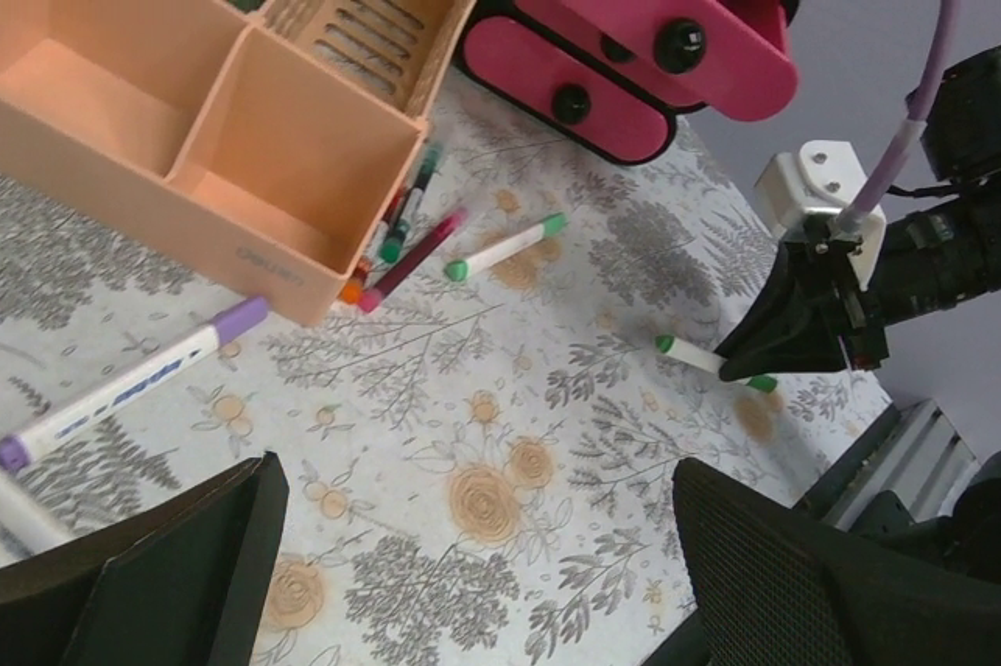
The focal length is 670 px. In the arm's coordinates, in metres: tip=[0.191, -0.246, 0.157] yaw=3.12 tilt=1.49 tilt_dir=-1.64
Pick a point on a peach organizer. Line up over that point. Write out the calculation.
Peach organizer: pixel (217, 125)
Where the gripper would land: (275, 619)
Error right in the image ≈ -0.076 m
Error up in the image ≈ 0.198 m
Image right, in the arm's axes = (cos(yaw), sin(yaw)) = (cos(3.12), sin(3.12)) = (-1.000, 0.022)
Image up, in the arm's axes = (-sin(yaw), cos(yaw)) = (-0.022, -1.000)
Move = error right * image right + error up * image up = -0.076 * (-1.000, 0.022) + 0.198 * (-0.022, -1.000) = (0.072, -0.200) m
Goal = tip + move = (0.191, -0.246) + (0.072, -0.200) = (0.263, -0.446) m
Distance to move = sqrt(0.072^2 + (-0.200)^2) = 0.213 m
Lined up already (within 0.02 m)? 0.213 >= 0.02, so no
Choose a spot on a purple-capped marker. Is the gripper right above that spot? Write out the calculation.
Purple-capped marker: pixel (25, 447)
Where the gripper would land: (275, 619)
Error right in the image ≈ -0.098 m
Error up in the image ≈ 0.041 m
Image right, in the arm's axes = (cos(yaw), sin(yaw)) = (cos(3.12), sin(3.12)) = (-1.000, 0.022)
Image up, in the arm's axes = (-sin(yaw), cos(yaw)) = (-0.022, -1.000)
Move = error right * image right + error up * image up = -0.098 * (-1.000, 0.022) + 0.041 * (-0.022, -1.000) = (0.097, -0.043) m
Goal = tip + move = (0.191, -0.246) + (0.097, -0.043) = (0.288, -0.289) m
Distance to move = sqrt(0.097^2 + (-0.043)^2) = 0.106 m
Lined up (within 0.02 m)? 0.106 >= 0.02, so no
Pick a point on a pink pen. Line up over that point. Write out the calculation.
Pink pen: pixel (469, 209)
Where the gripper would land: (275, 619)
Error right in the image ≈ 0.074 m
Error up in the image ≈ 0.264 m
Image right, in the arm's axes = (cos(yaw), sin(yaw)) = (cos(3.12), sin(3.12)) = (-1.000, 0.022)
Image up, in the arm's axes = (-sin(yaw), cos(yaw)) = (-0.022, -1.000)
Move = error right * image right + error up * image up = 0.074 * (-1.000, 0.022) + 0.264 * (-0.022, -1.000) = (-0.080, -0.262) m
Goal = tip + move = (0.191, -0.246) + (-0.080, -0.262) = (0.111, -0.508) m
Distance to move = sqrt((-0.080)^2 + (-0.262)^2) = 0.274 m
Lined up already (within 0.02 m)? 0.274 >= 0.02, so no
